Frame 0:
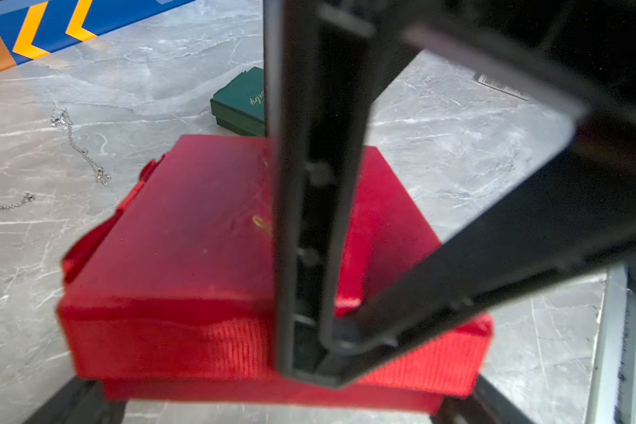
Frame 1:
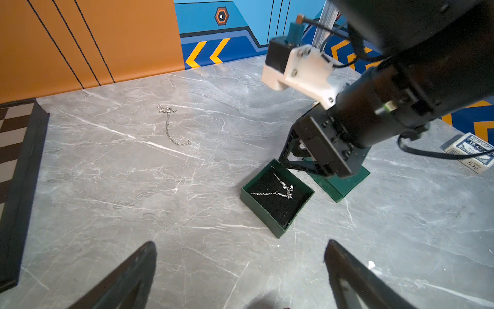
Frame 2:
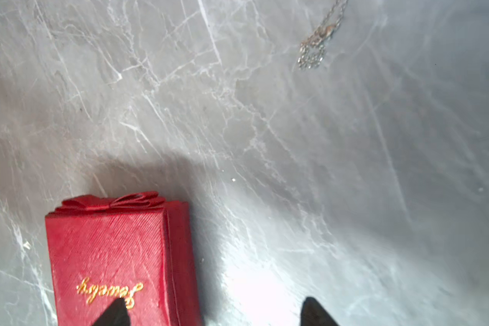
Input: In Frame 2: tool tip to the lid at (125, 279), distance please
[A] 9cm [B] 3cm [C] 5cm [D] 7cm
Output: D
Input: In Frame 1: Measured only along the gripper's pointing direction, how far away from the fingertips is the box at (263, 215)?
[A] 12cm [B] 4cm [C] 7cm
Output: A
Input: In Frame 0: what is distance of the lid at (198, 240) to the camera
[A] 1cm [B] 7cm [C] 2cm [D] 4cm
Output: B
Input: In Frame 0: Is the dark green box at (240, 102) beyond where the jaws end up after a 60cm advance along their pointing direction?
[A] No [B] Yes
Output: A
